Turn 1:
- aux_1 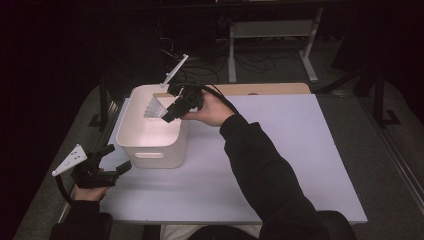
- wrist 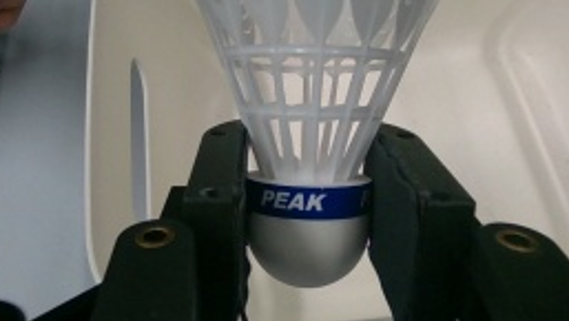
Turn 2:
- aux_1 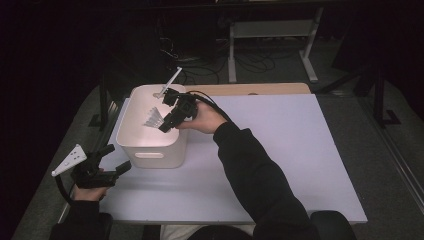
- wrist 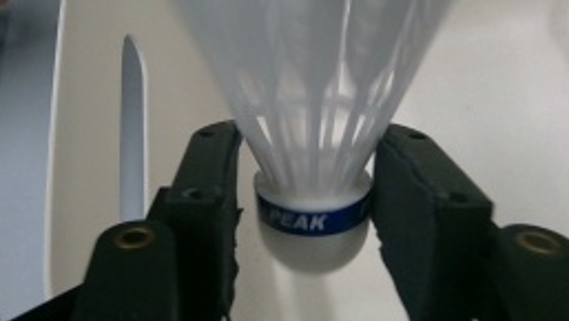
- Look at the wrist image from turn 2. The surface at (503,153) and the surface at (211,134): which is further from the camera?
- the surface at (503,153)
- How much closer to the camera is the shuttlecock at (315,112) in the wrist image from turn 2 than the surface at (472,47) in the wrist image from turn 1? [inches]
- 9.6 in
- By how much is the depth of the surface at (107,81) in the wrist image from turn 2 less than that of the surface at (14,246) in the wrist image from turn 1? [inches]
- 5.6 in
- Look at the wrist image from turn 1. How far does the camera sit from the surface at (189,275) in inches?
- 2.4 in
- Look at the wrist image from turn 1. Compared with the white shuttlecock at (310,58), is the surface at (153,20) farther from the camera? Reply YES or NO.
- YES
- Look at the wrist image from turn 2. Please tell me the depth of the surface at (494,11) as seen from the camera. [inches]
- 10.8 in
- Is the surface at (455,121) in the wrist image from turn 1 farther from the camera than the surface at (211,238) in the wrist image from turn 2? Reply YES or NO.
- YES
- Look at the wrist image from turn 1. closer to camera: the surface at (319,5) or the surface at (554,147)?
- the surface at (319,5)
